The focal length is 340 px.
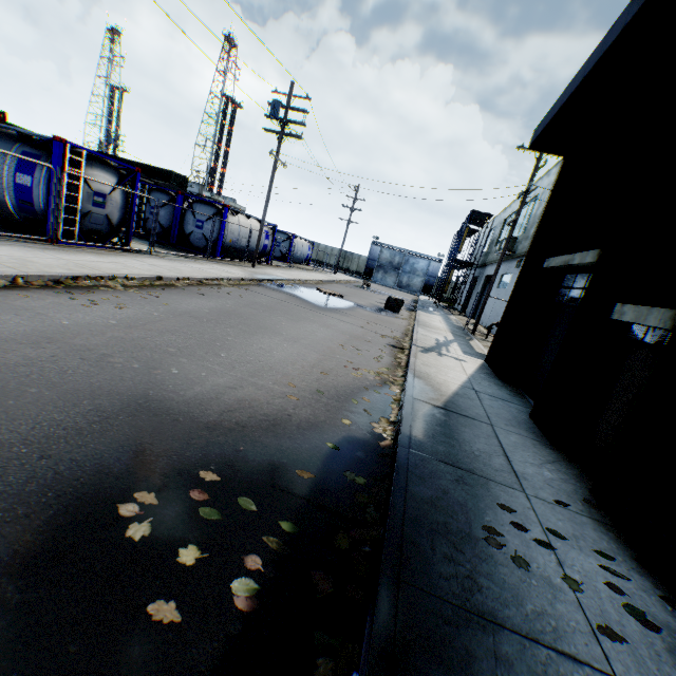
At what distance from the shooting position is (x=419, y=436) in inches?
174

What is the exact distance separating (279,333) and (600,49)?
741 cm

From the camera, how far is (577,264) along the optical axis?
22.0 feet

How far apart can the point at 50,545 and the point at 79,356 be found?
9.94ft

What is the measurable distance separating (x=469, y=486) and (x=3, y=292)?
25.9 ft

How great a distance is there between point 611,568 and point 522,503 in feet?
2.64

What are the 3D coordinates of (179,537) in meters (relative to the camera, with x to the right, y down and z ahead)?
(-1.10, 1.38, 2.34)

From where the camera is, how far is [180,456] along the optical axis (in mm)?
3113

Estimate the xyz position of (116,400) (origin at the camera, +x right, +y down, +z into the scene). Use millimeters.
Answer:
(-2413, 685, 3686)

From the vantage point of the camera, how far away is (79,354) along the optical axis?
446 cm

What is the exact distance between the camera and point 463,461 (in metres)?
4.11

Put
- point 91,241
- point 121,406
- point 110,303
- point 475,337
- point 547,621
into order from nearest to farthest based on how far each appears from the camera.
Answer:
point 547,621 → point 121,406 → point 110,303 → point 91,241 → point 475,337

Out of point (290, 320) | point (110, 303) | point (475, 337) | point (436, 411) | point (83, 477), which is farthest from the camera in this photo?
point (475, 337)

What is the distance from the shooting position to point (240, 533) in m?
2.50

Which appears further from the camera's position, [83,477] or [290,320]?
[290,320]

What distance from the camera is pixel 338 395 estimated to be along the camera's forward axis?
5.53m

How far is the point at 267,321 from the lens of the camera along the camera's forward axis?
29.8 ft

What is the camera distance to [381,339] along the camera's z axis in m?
11.0

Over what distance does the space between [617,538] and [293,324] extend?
7734 millimetres

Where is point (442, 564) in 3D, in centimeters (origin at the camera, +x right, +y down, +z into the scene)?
(76, 166, 248)

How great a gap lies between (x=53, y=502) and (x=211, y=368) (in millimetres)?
2941

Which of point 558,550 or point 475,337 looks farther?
point 475,337
